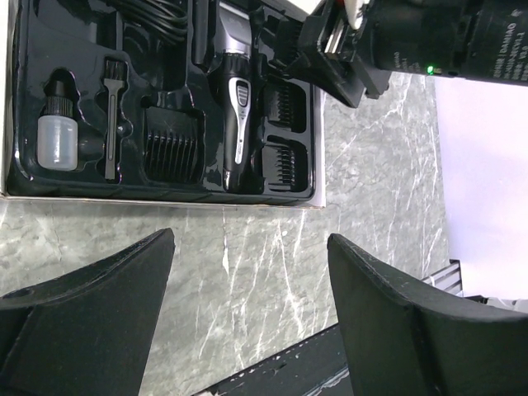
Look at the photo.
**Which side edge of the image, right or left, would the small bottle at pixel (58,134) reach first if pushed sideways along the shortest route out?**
Left.

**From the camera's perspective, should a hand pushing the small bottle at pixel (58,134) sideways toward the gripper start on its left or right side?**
Left.

